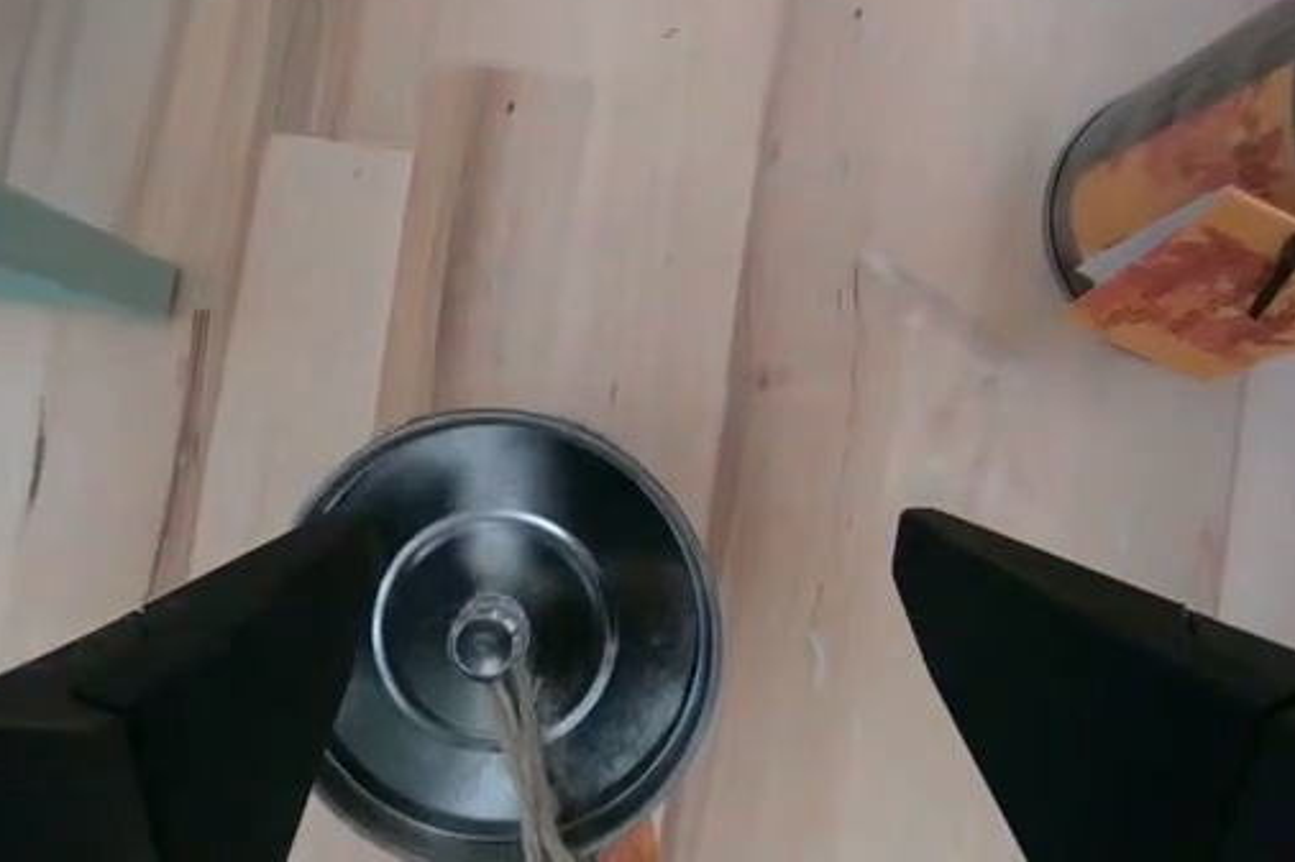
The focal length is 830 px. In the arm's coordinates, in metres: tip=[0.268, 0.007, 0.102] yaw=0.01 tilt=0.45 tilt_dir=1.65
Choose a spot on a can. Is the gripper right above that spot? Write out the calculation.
Can: pixel (1255, 118)
Going straight down, the gripper lands at: (632, 542)
Gap right in the picture ≈ 0.116 m
Gap up in the picture ≈ 0.077 m
Picture right, in the arm's axes = (cos(yaw), sin(yaw)) = (cos(0.01), sin(0.01)) = (1.000, 0.010)
Picture up, in the arm's axes = (-sin(yaw), cos(yaw)) = (-0.010, 1.000)
Move = gap right · picture right + gap up · picture up = 0.116 · (1.000, 0.010) + 0.077 · (-0.010, 1.000) = (0.115, 0.078) m
Goal = tip + move = (0.268, 0.007) + (0.115, 0.078) = (0.383, 0.085) m
Length of the move = √(0.115² + 0.078²) = 0.139 m
Lined up (within 0.02 m)? 0.139 ≥ 0.02, so no
